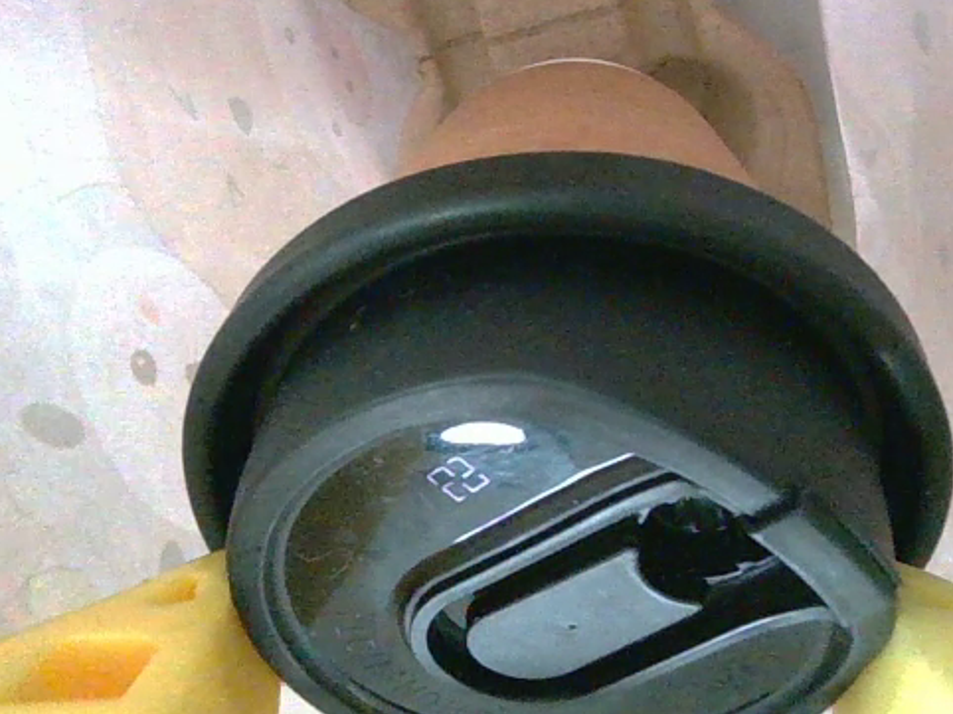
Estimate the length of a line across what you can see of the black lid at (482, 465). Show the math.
Actual size ≈ 8.3 cm
Opposite edges: (186, 465), (948, 465)
Size in the image = 948 − 186 = 762 px
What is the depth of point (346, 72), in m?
0.18
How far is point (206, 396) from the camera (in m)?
0.08
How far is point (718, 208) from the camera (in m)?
0.07
